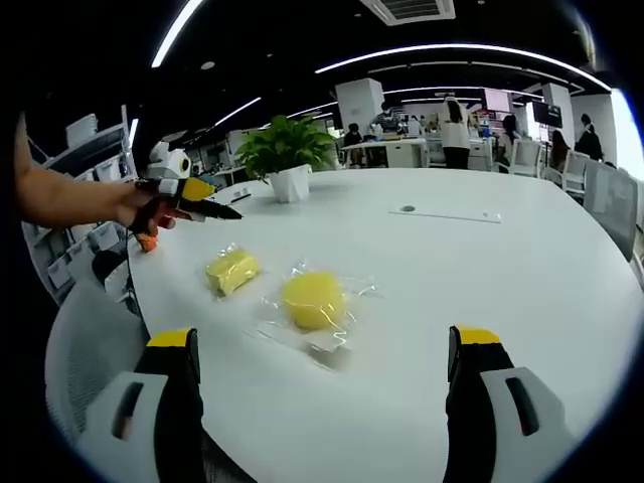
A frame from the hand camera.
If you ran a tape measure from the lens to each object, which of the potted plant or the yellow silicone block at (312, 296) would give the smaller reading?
The yellow silicone block.
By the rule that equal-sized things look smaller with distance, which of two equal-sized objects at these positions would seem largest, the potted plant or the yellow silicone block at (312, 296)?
The yellow silicone block.
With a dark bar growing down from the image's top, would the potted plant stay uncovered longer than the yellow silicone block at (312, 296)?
No.
